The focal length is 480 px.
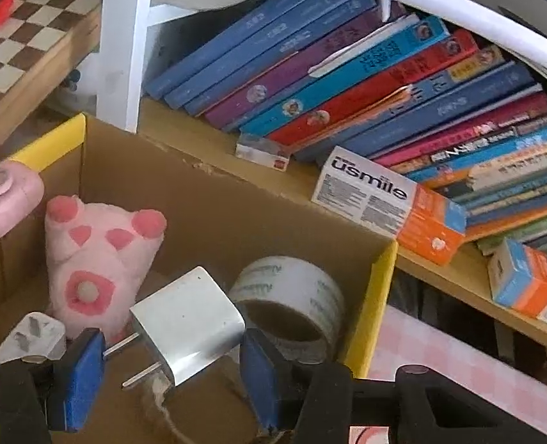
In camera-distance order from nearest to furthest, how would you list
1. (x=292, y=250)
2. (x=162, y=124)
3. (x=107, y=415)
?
(x=107, y=415) < (x=292, y=250) < (x=162, y=124)

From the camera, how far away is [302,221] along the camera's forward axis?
1.014 ft

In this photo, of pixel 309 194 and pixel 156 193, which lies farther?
pixel 309 194

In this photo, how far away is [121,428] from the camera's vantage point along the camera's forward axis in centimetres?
26.8

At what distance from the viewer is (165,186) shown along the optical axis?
32.6 centimetres

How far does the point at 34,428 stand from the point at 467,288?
0.418 meters

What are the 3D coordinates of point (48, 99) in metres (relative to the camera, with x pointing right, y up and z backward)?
(-0.266, 0.151, -0.517)

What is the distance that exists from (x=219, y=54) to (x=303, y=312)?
303 mm

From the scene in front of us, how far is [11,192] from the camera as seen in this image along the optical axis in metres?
0.167

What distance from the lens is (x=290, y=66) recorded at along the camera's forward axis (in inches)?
17.61

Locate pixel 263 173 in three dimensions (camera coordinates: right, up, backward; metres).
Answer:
(-0.009, 0.047, -0.462)

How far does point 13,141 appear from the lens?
0.452 m

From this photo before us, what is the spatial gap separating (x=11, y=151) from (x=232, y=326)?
0.413 m

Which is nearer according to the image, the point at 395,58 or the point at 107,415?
the point at 107,415

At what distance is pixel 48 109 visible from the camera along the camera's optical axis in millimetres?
523

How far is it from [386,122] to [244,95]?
0.146 meters

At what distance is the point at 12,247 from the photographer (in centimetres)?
29.2

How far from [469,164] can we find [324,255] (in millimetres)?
209

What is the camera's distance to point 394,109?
1.421 ft

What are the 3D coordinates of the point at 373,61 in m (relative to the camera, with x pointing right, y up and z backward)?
(0.096, 0.145, -0.417)

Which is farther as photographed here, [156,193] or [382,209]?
[382,209]

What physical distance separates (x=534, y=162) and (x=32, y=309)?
0.453m

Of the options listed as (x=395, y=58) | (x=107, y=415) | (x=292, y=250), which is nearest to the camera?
(x=107, y=415)
